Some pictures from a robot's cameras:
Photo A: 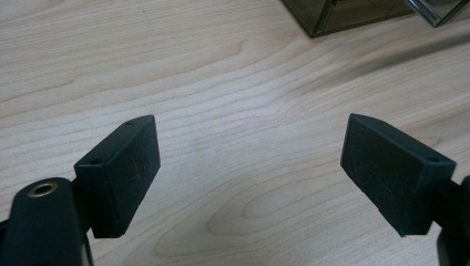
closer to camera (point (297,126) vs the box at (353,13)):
point (297,126)
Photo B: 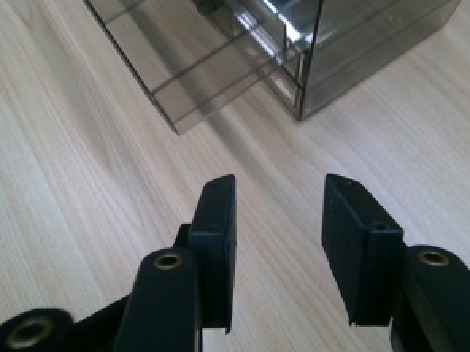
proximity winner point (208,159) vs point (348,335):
point (348,335)
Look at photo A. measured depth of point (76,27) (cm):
19
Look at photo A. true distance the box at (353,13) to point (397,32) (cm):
6
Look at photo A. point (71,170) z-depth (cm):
14
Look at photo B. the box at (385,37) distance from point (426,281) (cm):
18
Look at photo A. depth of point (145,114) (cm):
16
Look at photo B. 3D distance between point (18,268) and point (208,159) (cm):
13
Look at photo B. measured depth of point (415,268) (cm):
6
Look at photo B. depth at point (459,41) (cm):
24
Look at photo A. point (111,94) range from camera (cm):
17
